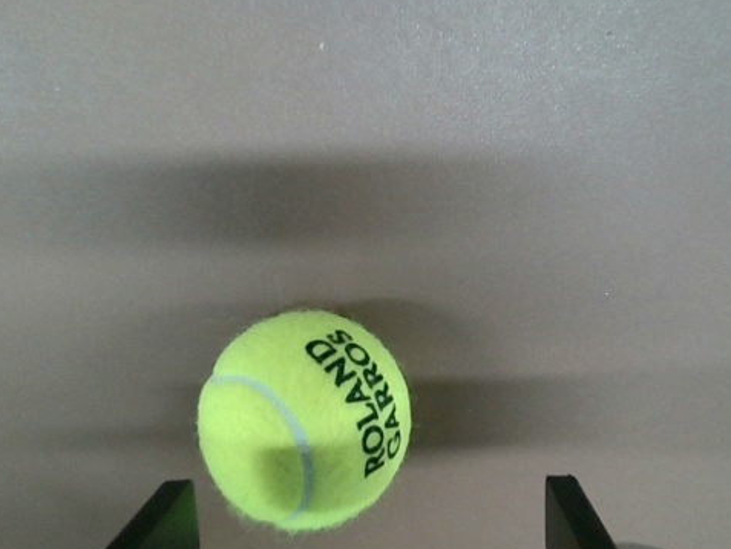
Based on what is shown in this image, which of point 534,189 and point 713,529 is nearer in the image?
point 534,189

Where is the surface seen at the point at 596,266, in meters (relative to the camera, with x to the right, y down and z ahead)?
(0.082, -0.003, 0.204)

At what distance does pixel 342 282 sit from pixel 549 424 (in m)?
0.095

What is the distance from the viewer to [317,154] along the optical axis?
20.4cm

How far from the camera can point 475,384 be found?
0.722 ft

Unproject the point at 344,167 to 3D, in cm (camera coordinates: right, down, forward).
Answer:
(-0.7, -3.6, 20.4)

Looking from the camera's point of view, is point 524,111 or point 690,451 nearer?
point 524,111

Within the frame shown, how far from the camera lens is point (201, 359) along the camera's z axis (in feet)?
0.747

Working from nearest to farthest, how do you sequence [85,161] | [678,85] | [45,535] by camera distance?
[678,85]
[85,161]
[45,535]

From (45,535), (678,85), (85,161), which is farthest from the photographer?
(45,535)

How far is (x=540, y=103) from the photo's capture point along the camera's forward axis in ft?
0.631

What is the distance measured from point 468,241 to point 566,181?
39 mm

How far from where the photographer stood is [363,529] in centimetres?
24.1

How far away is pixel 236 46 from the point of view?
198 millimetres

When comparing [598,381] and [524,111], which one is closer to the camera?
[524,111]

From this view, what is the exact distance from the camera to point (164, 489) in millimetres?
146

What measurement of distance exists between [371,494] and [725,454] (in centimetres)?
14.3

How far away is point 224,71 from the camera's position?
0.200 meters

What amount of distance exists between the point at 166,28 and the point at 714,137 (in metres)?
0.185

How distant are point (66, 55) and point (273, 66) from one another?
69mm

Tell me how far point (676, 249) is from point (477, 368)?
0.083m

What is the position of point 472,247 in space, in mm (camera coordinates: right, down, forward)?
(38, -9, 207)

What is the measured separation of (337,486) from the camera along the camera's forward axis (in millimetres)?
169
